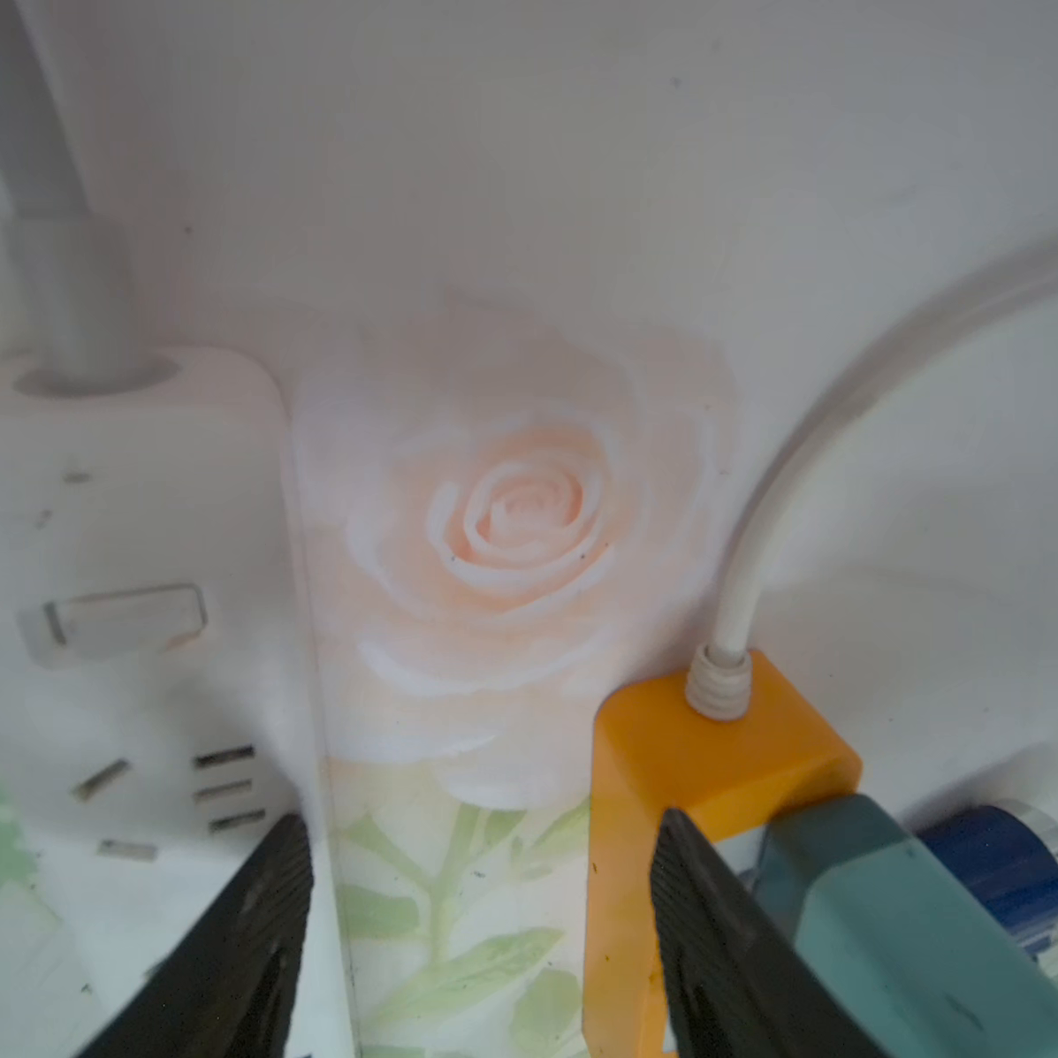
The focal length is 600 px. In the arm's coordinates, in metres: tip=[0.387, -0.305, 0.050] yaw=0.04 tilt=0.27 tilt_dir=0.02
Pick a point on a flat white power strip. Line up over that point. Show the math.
Flat white power strip: at (99, 549)
Going straight down, the gripper lands at: (442, 686)
Gap right in the picture ≈ -0.045 m
Gap up in the picture ≈ 0.052 m
Picture right, in the arm's axes = (cos(yaw), sin(yaw)) = (cos(0.04), sin(0.04)) = (0.999, 0.040)
Picture up, in the arm's axes = (-sin(yaw), cos(yaw)) = (-0.040, 0.999)
Move = gap right × picture right + gap up × picture up = -0.045 × (0.999, 0.040) + 0.052 × (-0.040, 0.999) = (-0.047, 0.050) m
New position = tip + move = (0.387, -0.305) + (-0.047, 0.050) = (0.340, -0.255) m
Length of the move = √((-0.047)² + 0.050²) = 0.069 m
Lined up to begin with (within 0.02 m)? 0.069 ≥ 0.02, so no
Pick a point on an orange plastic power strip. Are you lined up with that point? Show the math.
Orange plastic power strip: at (714, 746)
Going straight down, the gripper lands at: (442, 686)
Gap right in the picture ≈ 0.057 m
Gap up in the picture ≈ -0.015 m
Picture right, in the arm's axes = (cos(yaw), sin(yaw)) = (cos(0.04), sin(0.04)) = (0.999, 0.040)
Picture up, in the arm's axes = (-sin(yaw), cos(yaw)) = (-0.040, 0.999)
Move = gap right × picture right + gap up × picture up = 0.057 × (0.999, 0.040) + (-0.015) × (-0.040, 0.999) = (0.058, -0.013) m
New position = tip + move = (0.387, -0.305) + (0.058, -0.013) = (0.445, -0.318) m
Length of the move = √(0.058² + (-0.013)²) = 0.059 m
Lined up (within 0.02 m)? 0.059 ≥ 0.02, so no
